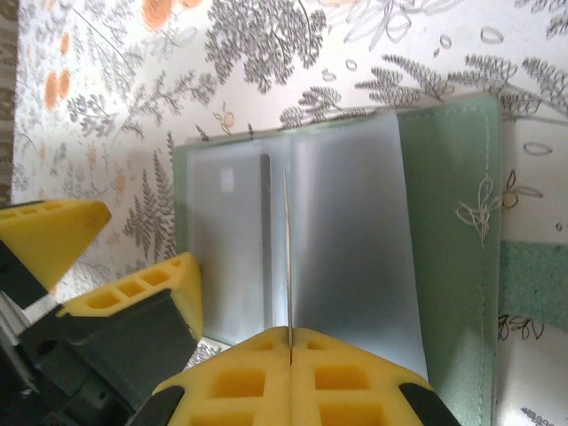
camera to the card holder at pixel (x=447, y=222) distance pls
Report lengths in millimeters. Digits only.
110
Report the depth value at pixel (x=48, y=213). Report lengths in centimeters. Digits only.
20.4
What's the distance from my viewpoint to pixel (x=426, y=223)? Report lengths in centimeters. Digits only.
11.4
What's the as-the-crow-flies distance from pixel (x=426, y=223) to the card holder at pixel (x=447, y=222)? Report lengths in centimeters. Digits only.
0.7
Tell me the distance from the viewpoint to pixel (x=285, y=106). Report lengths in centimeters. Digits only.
15.5
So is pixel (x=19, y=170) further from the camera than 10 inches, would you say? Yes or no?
yes
